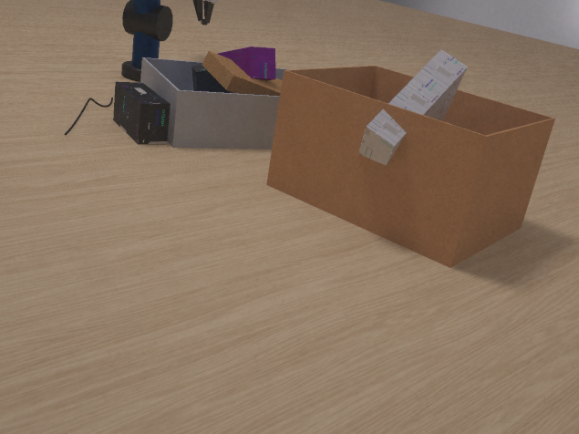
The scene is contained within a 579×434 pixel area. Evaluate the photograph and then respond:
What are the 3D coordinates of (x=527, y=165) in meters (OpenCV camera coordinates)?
(0.423, -0.092, 1.179)

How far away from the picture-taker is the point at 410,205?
1.09 metres

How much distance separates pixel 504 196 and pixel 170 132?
0.69m

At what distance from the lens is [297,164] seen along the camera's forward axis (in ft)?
4.02

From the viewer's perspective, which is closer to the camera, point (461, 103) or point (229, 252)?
point (229, 252)

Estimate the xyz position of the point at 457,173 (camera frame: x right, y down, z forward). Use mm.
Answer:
(258, -67, 1025)

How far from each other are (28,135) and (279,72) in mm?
677

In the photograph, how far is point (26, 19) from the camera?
2488 millimetres

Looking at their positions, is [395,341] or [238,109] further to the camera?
[238,109]

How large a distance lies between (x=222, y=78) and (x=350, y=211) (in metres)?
0.47

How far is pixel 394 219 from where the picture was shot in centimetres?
111.6

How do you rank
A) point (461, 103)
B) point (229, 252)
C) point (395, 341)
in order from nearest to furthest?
1. point (395, 341)
2. point (229, 252)
3. point (461, 103)

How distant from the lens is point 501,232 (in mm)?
1200

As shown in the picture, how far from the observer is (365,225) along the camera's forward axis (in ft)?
3.80

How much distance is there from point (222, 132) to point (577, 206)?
31.47 inches

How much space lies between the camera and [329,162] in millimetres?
1179

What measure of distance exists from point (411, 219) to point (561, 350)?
0.32m

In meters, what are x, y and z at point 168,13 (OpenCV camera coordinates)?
(-0.333, -0.560, 1.869)

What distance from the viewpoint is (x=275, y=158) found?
125.8cm

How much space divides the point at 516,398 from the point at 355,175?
501 millimetres

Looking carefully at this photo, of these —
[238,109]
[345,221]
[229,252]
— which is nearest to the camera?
[229,252]

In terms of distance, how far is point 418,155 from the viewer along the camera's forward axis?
1.06 metres
